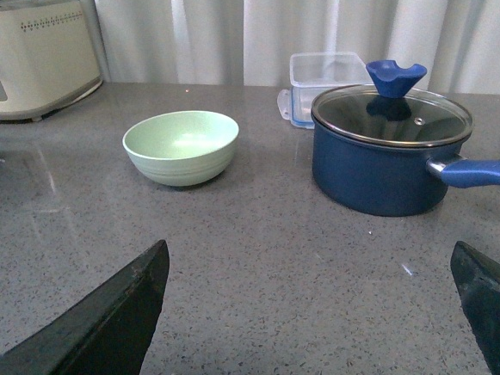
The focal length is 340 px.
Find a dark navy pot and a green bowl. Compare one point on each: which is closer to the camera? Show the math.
Dark navy pot: at (387, 164), depth ≈ 32.5 cm
Green bowl: at (182, 144), depth ≈ 47.2 cm
Compare the depths: 32.5 < 47.2
Closer: dark navy pot
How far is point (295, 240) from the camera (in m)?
0.33
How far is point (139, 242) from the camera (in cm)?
32.9
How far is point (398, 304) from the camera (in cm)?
26.9
